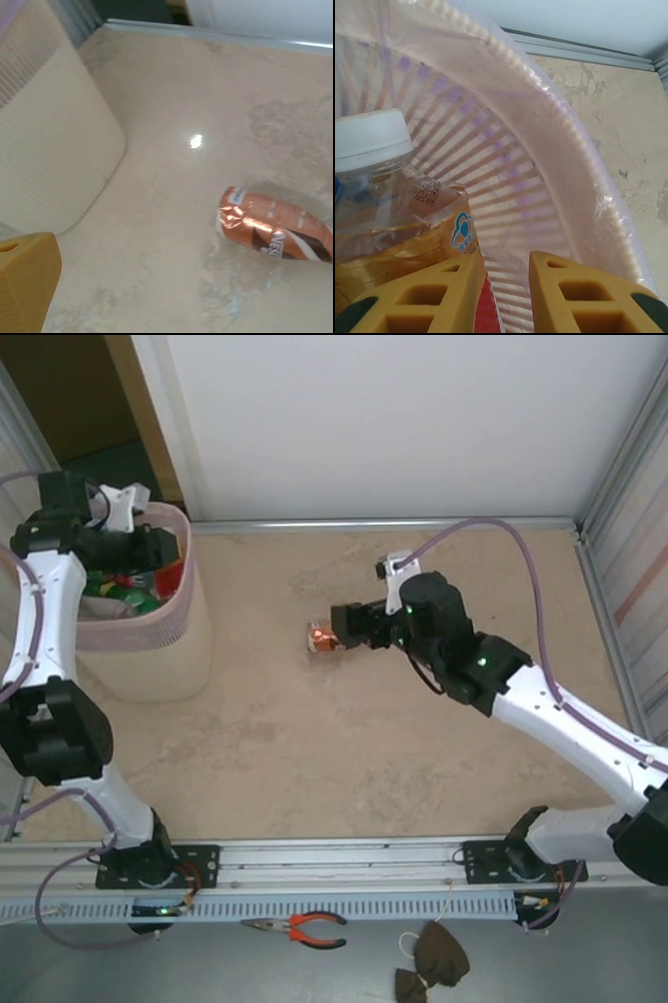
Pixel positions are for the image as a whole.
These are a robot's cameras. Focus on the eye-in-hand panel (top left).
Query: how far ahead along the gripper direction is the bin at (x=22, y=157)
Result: Approximately 8.9 in.
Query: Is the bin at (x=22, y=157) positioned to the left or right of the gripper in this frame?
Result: Left.
